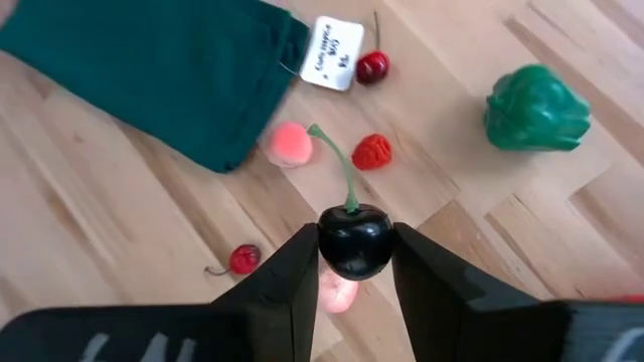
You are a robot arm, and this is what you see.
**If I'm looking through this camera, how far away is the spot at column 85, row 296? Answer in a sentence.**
Relative to the camera, the spot at column 85, row 296 sits at a depth of 289 millimeters.

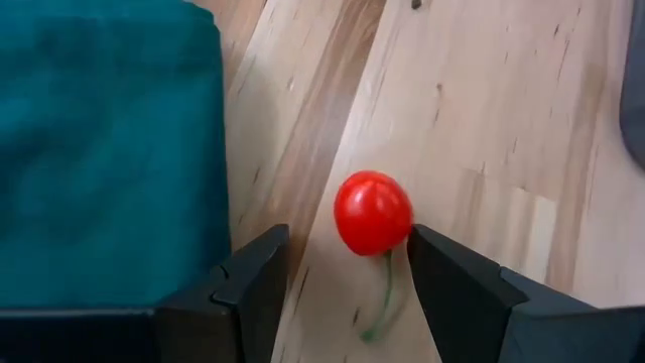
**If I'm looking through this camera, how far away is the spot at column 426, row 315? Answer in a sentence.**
Relative to the camera, the spot at column 426, row 315 sits at a depth of 92 millimeters.

